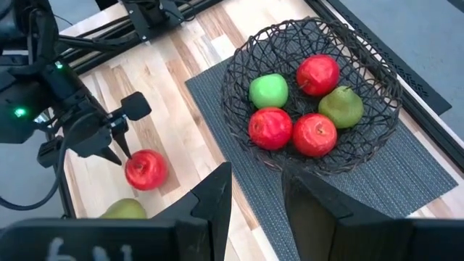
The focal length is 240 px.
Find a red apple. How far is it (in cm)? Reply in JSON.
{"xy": [315, 130], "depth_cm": 42.4}
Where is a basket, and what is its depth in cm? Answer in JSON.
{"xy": [274, 51], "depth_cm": 51.8}
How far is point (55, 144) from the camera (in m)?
0.370
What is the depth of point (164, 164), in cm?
48.3
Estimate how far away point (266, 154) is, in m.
0.480
